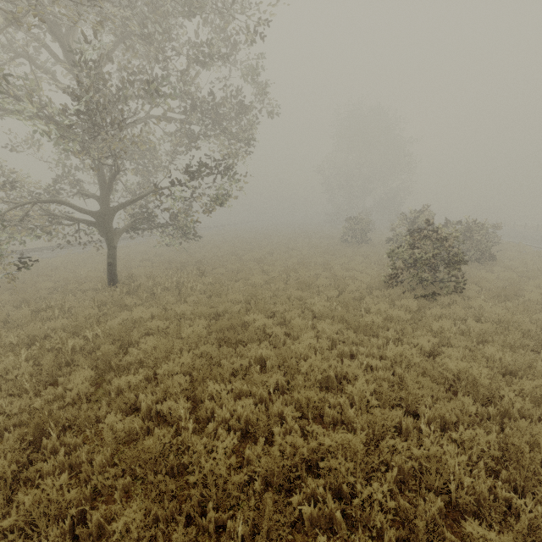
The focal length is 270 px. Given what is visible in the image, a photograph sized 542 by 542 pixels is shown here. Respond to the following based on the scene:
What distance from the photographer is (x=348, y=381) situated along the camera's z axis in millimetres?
5848

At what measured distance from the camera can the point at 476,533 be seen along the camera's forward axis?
2922 mm

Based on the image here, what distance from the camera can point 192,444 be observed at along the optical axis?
4.25 meters

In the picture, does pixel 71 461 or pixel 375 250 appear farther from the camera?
pixel 375 250

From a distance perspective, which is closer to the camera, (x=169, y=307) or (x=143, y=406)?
(x=143, y=406)

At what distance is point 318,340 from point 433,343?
10.2ft

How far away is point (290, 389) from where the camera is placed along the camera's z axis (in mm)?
5469

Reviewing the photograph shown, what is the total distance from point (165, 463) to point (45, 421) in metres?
2.24

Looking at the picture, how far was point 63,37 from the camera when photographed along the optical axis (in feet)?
30.2

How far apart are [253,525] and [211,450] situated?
1317 mm

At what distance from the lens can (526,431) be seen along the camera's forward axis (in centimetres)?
408

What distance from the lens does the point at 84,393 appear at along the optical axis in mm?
5363

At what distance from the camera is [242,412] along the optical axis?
188 inches

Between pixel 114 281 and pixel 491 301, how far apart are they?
15410 millimetres

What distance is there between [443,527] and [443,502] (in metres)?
0.25

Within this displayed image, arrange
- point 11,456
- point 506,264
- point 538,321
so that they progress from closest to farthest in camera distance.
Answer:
point 11,456, point 538,321, point 506,264

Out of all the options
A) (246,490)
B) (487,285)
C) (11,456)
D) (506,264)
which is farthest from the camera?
(506,264)

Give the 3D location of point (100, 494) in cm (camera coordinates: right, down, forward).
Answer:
(-237, 311, 376)

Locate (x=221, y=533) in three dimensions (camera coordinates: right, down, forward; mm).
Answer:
(-602, 3183, 3291)

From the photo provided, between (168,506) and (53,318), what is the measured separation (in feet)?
27.3

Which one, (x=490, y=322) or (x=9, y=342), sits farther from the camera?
(x=490, y=322)

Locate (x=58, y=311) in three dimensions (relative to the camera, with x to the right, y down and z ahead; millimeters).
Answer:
(-7571, 1436, 9672)
